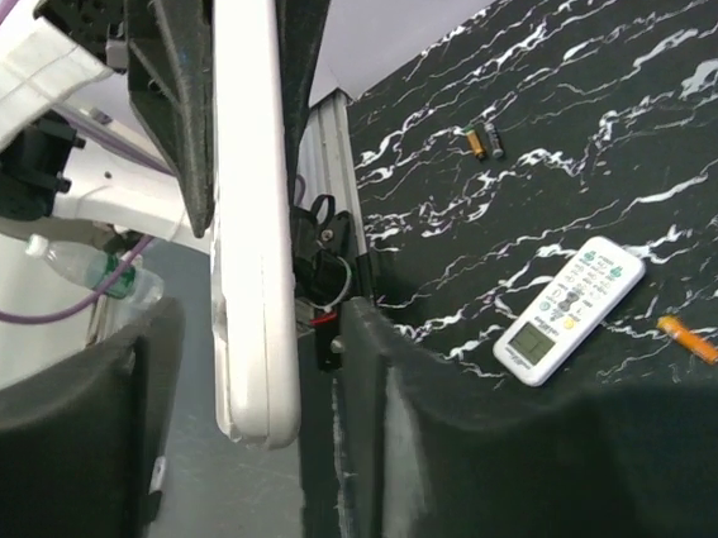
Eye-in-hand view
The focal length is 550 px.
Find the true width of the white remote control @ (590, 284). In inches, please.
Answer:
1.9
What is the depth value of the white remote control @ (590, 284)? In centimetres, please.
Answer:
43.7
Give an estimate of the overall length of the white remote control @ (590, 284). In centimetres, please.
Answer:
13.0
